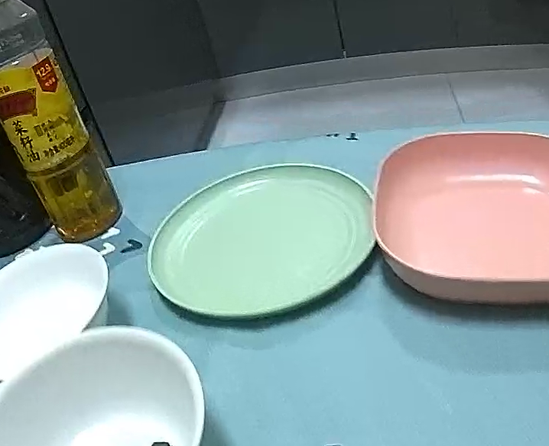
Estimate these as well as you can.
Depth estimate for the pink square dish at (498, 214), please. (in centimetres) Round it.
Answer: Roughly 33 centimetres.
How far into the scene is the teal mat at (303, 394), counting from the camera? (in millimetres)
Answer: It's roughly 265 millimetres from the lens.
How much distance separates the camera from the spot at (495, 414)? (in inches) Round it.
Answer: Roughly 9 inches from the viewpoint.
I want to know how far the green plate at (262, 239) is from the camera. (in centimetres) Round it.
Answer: 36 centimetres, roughly.
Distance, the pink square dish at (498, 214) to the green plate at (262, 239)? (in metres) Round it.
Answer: Just about 0.15 metres.
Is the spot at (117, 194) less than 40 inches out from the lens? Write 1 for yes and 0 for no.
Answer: 1
